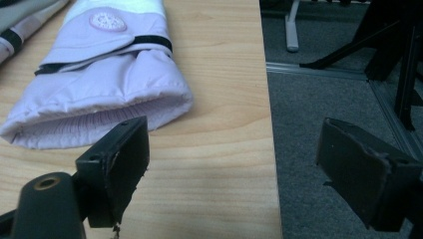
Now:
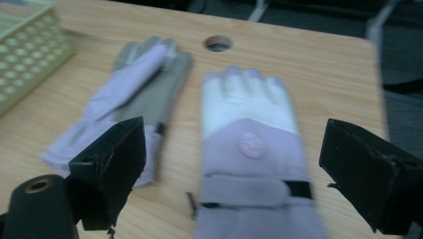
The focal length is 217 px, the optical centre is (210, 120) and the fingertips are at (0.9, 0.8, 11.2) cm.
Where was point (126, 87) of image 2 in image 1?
out of view
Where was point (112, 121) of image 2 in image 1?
out of view
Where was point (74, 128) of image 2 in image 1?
out of view
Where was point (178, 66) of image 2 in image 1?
out of view
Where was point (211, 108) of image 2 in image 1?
[72, 8]
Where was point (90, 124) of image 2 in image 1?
out of view
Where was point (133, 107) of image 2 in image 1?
out of view
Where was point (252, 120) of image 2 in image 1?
[113, 8]
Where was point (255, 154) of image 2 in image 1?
[110, 27]
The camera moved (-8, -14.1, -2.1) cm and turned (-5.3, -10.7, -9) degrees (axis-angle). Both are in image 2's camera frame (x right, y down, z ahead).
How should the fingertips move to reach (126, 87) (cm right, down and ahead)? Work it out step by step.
In image 1: out of view, so can't triangulate
Depth by eye ≈ 26.6 cm
Right of the camera = (x − centre x) × depth / focal length = (126 − 210) × 26.6 / 217 = -10.3 cm
Down from the camera = (y − centre y) × depth / focal length = (87 − 120) × 26.6 / 217 = -4.0 cm
Offset = (right, down, depth) − fingertips = (-10.3, -4.0, 26.6) − (0.9, 0.8, 11.2) = (-11.2, -4.8, 15.4) cm
Between the fingers? no
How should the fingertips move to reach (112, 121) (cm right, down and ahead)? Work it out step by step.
In image 1: out of view, so can't triangulate
Depth by eye ≈ 24.8 cm
Right of the camera = (x − centre x) × depth / focal length = (112 − 210) × 24.8 / 217 = -11.2 cm
Down from the camera = (y − centre y) × depth / focal length = (121 − 120) × 24.8 / 217 = 0.1 cm
Offset = (right, down, depth) − fingertips = (-11.2, 0.1, 24.8) − (0.9, 0.8, 11.2) = (-12.1, -0.7, 13.6) cm
Between the fingers? no
